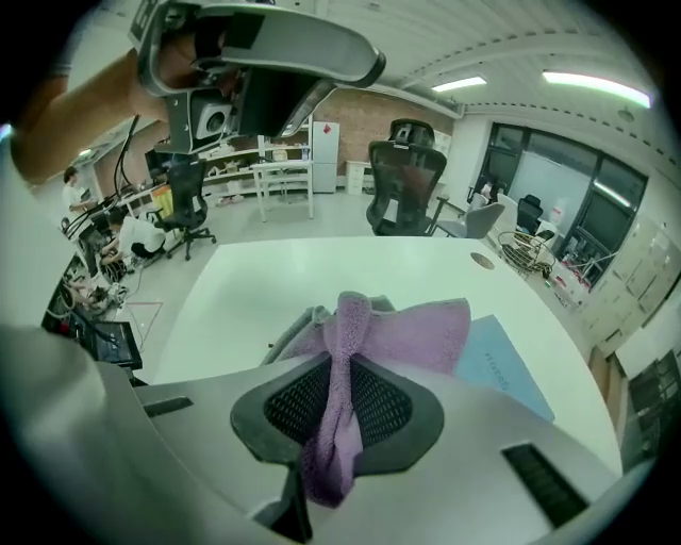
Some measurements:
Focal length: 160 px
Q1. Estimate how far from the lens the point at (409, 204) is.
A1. 101.2 centimeters

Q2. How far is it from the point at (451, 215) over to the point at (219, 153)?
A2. 522.2 centimeters

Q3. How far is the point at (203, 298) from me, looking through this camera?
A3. 16.1 centimeters

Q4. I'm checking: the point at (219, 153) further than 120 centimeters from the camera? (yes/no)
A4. yes

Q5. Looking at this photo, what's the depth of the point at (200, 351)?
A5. 11.4 centimeters

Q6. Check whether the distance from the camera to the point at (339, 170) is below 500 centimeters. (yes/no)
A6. yes

